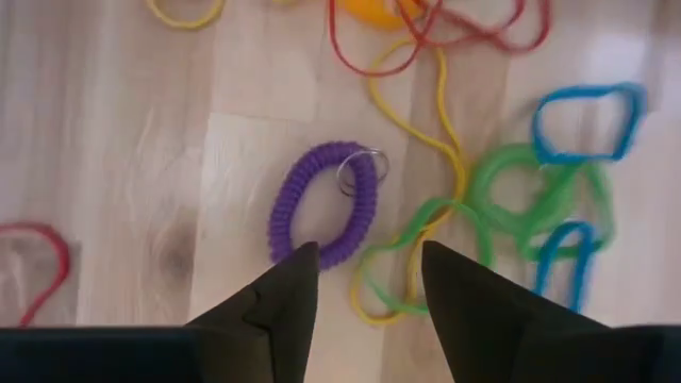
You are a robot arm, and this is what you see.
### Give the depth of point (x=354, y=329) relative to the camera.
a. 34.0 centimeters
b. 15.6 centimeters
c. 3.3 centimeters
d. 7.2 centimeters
b. 15.6 centimeters

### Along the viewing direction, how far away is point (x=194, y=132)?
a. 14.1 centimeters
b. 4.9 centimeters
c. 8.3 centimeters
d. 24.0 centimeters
a. 14.1 centimeters

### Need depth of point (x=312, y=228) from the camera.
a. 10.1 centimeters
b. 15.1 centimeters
b. 15.1 centimeters

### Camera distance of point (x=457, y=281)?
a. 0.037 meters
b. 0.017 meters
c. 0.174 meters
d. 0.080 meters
d. 0.080 meters

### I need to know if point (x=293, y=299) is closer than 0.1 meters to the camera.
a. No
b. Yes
b. Yes

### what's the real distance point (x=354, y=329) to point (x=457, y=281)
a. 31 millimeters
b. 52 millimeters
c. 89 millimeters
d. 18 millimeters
c. 89 millimeters

